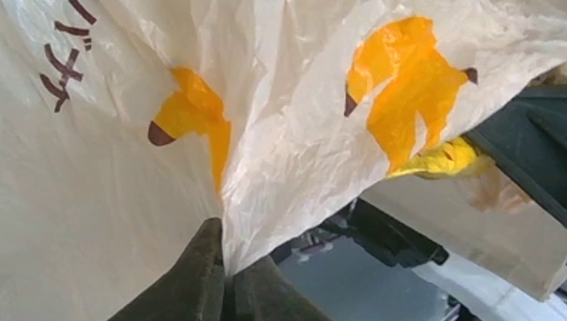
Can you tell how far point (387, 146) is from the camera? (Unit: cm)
I'd estimate 14.5cm.

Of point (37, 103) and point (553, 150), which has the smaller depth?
Should be point (37, 103).

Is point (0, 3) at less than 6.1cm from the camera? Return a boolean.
False

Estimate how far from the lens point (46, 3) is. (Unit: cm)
The depth is 14.2cm.

